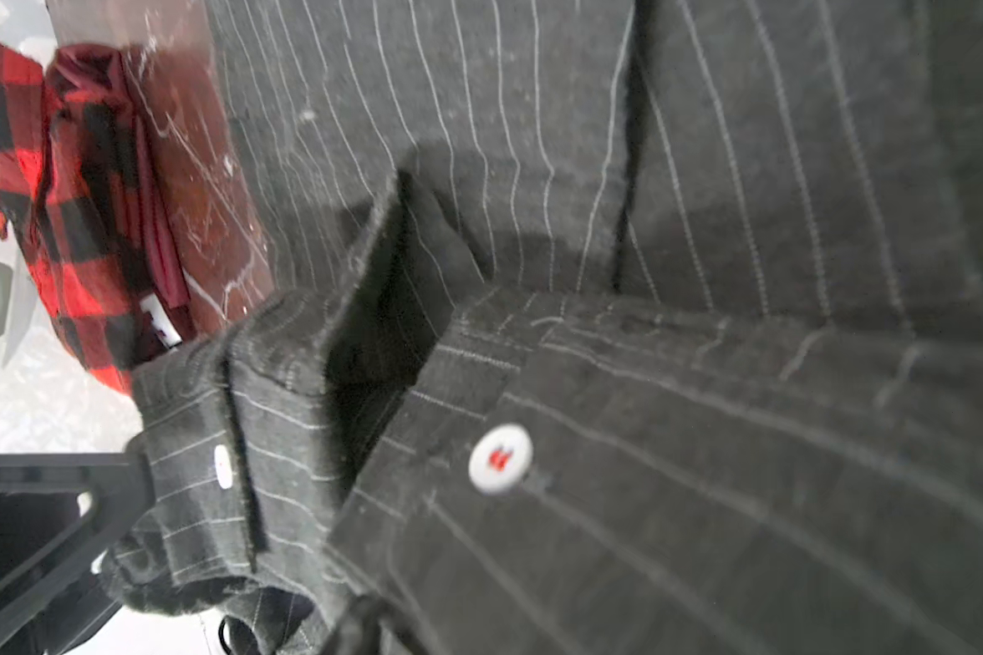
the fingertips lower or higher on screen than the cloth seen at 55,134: lower
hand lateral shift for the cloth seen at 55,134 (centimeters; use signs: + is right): -27
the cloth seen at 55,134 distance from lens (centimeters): 36
